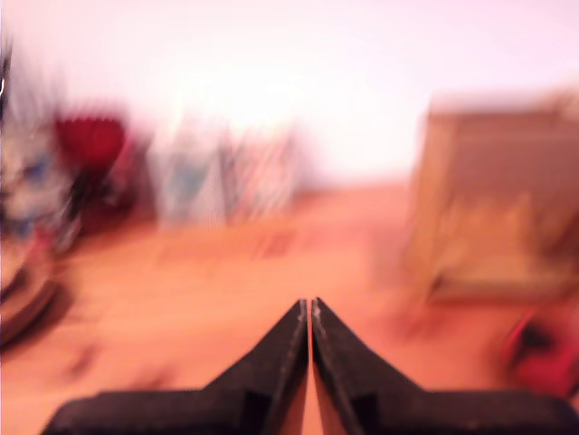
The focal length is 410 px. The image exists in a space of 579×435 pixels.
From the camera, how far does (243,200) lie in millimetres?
633

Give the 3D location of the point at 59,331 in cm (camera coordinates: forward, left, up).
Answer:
(39.8, 22.6, -10.7)

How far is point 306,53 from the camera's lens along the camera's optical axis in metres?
0.662

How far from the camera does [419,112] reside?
0.726m

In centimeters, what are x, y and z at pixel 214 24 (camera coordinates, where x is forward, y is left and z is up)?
(63.2, 11.9, 30.3)

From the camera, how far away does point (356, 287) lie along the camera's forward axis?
17.95 inches

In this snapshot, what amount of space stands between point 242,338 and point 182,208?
0.937 ft

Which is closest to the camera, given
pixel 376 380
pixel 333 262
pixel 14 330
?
pixel 376 380

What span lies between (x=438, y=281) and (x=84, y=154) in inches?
19.84

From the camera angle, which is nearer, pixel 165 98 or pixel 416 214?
pixel 416 214

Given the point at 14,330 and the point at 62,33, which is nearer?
the point at 14,330

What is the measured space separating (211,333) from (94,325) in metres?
0.118

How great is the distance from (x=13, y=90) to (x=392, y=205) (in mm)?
630

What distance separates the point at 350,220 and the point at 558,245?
28.2 centimetres

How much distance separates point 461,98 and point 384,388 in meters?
0.745

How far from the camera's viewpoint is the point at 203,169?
0.585 metres

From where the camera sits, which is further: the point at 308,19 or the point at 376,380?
the point at 308,19

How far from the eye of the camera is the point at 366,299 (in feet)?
1.429

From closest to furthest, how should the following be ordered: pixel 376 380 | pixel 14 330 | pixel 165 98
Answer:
pixel 376 380, pixel 14 330, pixel 165 98

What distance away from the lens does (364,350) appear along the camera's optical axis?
0.094 metres

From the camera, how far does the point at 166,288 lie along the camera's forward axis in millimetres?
463

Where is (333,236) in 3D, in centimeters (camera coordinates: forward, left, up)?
(57.5, -5.8, -2.3)

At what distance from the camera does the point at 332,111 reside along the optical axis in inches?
27.85
